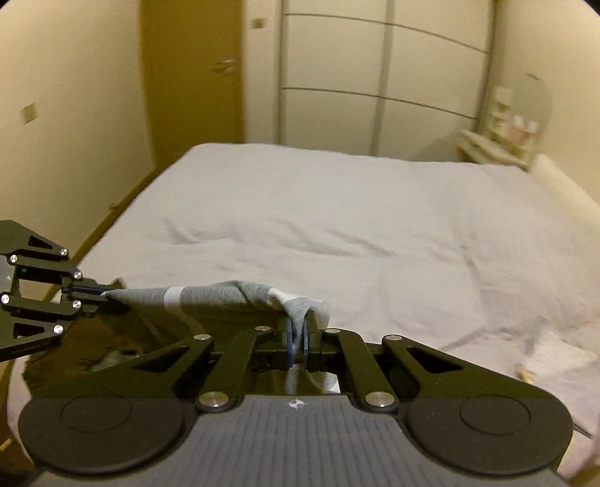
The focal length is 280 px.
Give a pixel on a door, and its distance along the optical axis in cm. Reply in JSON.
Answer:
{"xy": [195, 71], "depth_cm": 154.2}

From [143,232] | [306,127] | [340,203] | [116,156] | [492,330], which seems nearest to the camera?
[492,330]

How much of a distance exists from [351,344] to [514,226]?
102.3cm

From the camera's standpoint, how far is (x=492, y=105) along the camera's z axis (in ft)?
4.939

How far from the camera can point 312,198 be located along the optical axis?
0.945m

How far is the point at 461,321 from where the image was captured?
0.609 m

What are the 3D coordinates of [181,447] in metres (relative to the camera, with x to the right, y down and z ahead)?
(-0.023, 0.036, 0.040)

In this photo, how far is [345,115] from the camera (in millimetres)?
1781

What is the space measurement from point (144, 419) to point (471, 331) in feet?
2.373

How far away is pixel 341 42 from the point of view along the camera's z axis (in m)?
1.435

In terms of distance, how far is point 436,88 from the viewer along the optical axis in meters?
1.552

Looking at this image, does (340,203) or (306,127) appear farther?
(306,127)

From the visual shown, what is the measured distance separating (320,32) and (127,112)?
55.92 inches

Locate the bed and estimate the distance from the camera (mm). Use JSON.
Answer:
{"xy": [356, 232], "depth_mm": 824}

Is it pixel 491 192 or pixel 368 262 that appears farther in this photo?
pixel 491 192

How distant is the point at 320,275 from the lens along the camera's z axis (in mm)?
715

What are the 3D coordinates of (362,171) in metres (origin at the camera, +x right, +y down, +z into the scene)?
(0.262, -0.378, 1.158)

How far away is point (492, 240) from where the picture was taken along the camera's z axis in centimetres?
77.4

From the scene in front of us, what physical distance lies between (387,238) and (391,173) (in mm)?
494
